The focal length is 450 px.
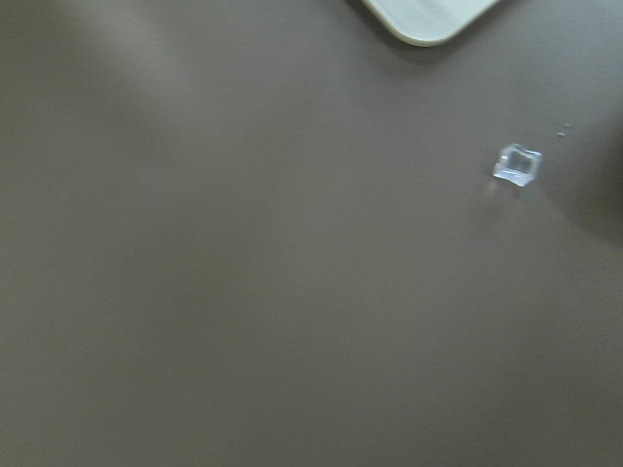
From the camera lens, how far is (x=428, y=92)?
33.3cm

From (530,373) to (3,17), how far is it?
0.460m

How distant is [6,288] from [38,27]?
0.639 ft

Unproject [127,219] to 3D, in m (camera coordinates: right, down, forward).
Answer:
(-0.129, -0.012, 0.316)

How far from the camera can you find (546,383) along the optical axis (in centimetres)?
30.2

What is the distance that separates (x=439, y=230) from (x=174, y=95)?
214mm

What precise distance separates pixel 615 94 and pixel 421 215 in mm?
173

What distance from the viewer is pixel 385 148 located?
1.072ft

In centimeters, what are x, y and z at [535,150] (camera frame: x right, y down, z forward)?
(16.1, -6.2, 32.6)

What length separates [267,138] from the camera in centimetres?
32.7

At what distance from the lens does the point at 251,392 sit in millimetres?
299

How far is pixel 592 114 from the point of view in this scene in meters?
0.330

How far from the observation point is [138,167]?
1.055ft

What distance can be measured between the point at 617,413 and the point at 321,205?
0.242m

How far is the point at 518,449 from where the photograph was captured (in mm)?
296

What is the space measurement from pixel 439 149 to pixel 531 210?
77 millimetres

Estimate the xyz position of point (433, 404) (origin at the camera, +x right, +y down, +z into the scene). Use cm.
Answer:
(8.0, 11.1, 29.9)

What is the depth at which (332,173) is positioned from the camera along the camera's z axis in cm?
32.3
